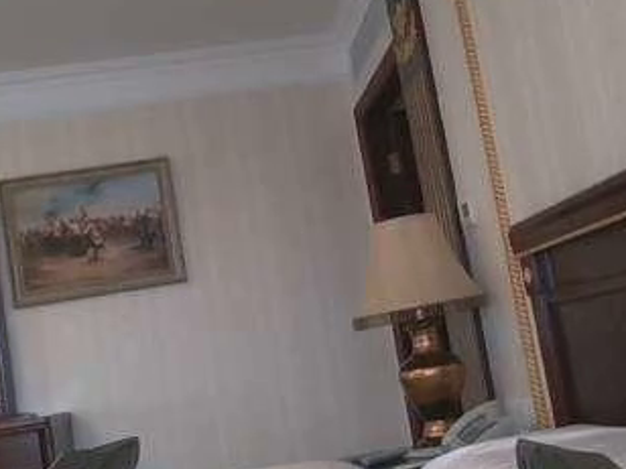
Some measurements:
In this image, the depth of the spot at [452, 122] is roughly 99.0 in.
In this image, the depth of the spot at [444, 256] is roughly 93.2 in.
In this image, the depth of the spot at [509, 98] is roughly 82.2 in.
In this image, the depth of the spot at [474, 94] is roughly 90.5 in.
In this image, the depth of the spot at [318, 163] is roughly 145.2 in.
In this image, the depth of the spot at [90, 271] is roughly 136.3 in.
